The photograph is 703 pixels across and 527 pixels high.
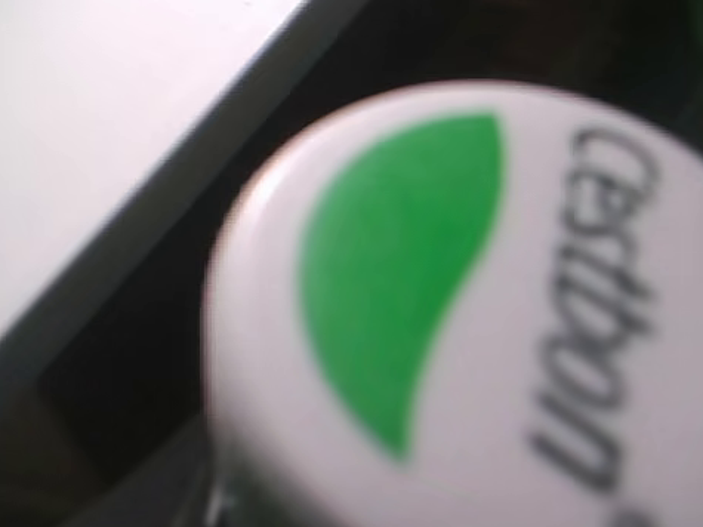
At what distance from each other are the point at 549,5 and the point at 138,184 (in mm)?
173

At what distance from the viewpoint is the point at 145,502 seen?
82 mm

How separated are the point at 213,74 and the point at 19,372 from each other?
82mm

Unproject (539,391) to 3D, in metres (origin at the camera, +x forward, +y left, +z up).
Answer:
(0.056, -0.014, -0.010)

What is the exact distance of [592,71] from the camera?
0.293 m

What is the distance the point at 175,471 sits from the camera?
0.288 feet

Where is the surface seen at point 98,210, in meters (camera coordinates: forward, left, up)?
(0.172, 0.059, 0.012)

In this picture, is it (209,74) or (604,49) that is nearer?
(209,74)

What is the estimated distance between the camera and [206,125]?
0.174m

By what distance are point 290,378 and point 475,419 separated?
0.047ft

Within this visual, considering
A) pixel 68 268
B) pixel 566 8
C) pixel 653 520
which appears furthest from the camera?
pixel 566 8

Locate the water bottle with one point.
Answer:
(511, 351)

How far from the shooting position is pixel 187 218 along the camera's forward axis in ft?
0.598

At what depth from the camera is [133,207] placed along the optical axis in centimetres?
17.2

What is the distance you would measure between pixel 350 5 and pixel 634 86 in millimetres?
177

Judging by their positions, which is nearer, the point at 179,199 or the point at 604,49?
the point at 179,199

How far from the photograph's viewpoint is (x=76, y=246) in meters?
0.169

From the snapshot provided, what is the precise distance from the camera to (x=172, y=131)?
175 millimetres
